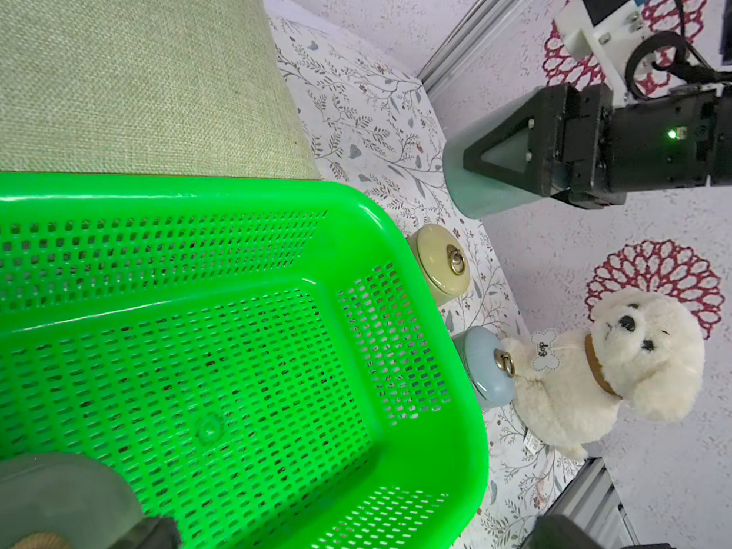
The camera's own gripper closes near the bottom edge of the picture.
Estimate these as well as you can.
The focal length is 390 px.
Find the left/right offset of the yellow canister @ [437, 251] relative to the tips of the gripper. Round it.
right 7 centimetres

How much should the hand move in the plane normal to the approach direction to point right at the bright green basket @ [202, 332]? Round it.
left 13 centimetres; down 6 centimetres

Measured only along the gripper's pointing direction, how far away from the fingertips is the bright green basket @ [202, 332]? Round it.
21 centimetres

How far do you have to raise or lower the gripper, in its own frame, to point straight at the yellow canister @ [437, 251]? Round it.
down 4 centimetres

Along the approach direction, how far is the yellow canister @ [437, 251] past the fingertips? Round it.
33 centimetres

